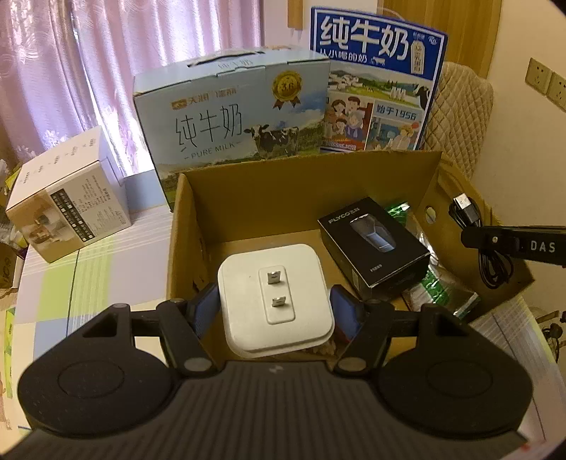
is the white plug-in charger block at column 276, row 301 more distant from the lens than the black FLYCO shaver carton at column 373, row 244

no

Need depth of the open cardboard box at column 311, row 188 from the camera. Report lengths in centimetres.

30.7 centimetres.

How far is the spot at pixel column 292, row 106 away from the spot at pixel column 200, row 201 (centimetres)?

approx 19.3 centimetres

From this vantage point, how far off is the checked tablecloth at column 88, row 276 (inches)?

The depth is 12.5 inches.

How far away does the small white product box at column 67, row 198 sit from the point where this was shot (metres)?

0.281 metres from the camera.

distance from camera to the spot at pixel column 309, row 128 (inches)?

15.8 inches from the camera.

